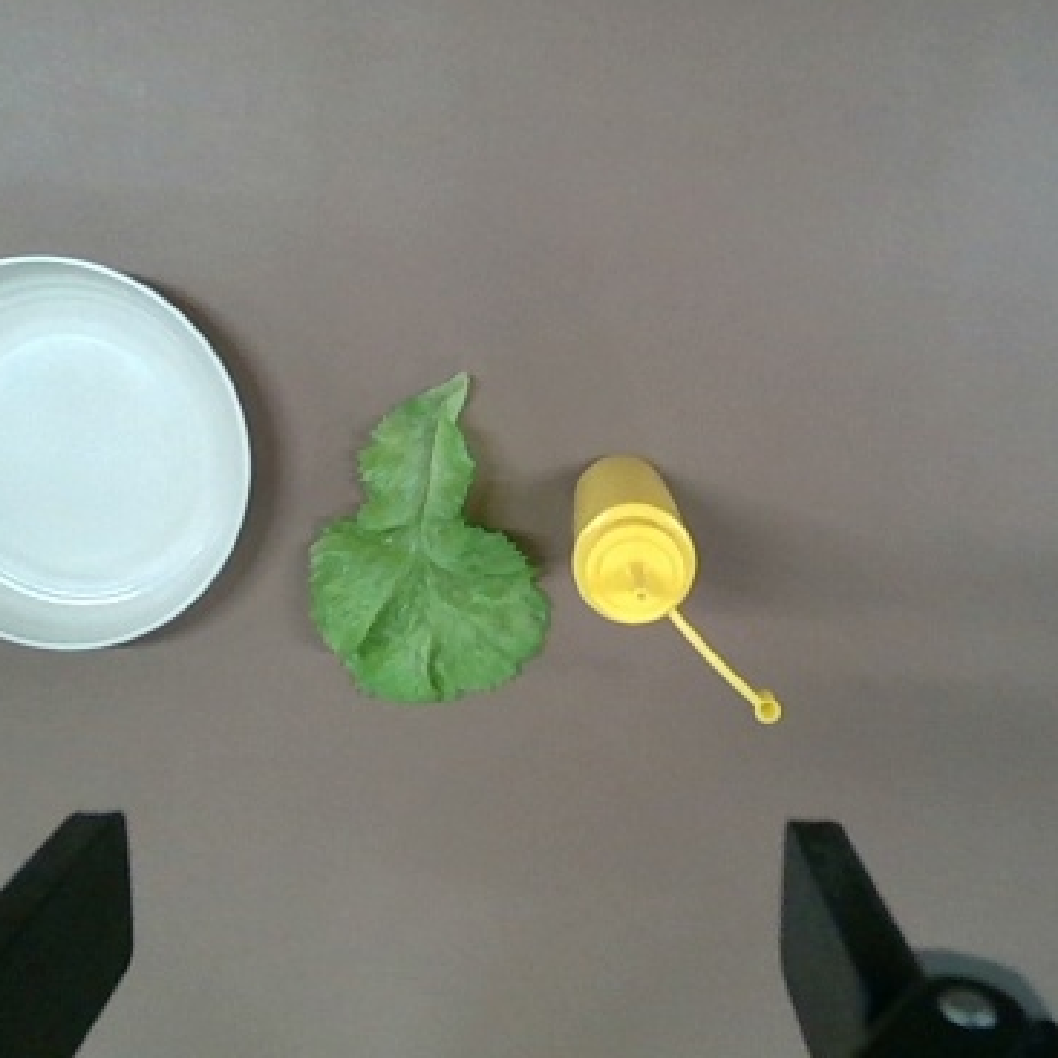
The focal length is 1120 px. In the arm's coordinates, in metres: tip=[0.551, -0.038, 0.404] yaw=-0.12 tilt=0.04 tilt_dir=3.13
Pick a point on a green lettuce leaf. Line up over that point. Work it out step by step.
Green lettuce leaf: pixel (428, 601)
Where the gripper would land: (546, 460)
Offset right in the picture ≈ -0.061 m
Offset up in the picture ≈ -0.070 m
Picture right, in the arm's axes = (cos(yaw), sin(yaw)) = (cos(-0.12), sin(-0.12)) = (0.993, -0.120)
Picture up, in the arm's axes = (-sin(yaw), cos(yaw)) = (0.120, 0.993)
Move = offset right × picture right + offset up × picture up = -0.061 × (0.993, -0.120) + (-0.070) × (0.120, 0.993) = (-0.069, -0.062) m
Target = tip + move = (0.551, -0.038) + (-0.069, -0.062) = (0.482, -0.100) m
Distance to move = √((-0.069)² + (-0.062)²) = 0.093 m
Lined up before the move (within 0.02 m)? 0.093 ≥ 0.02, so no
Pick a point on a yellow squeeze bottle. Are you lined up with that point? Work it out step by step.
Yellow squeeze bottle: pixel (632, 549)
Where the gripper would land: (546, 460)
Offset right in the picture ≈ 0.036 m
Offset up in the picture ≈ -0.013 m
Picture right, in the arm's axes = (cos(yaw), sin(yaw)) = (cos(-0.12), sin(-0.12)) = (0.993, -0.120)
Picture up, in the arm's axes = (-sin(yaw), cos(yaw)) = (0.120, 0.993)
Move = offset right × picture right + offset up × picture up = 0.036 × (0.993, -0.120) + (-0.013) × (0.120, 0.993) = (0.034, -0.017) m
Target = tip + move = (0.551, -0.038) + (0.034, -0.017) = (0.585, -0.055) m
Distance to move = √(0.034² + (-0.017)²) = 0.038 m
Lined up (within 0.02 m)? 0.038 ≥ 0.02, so no
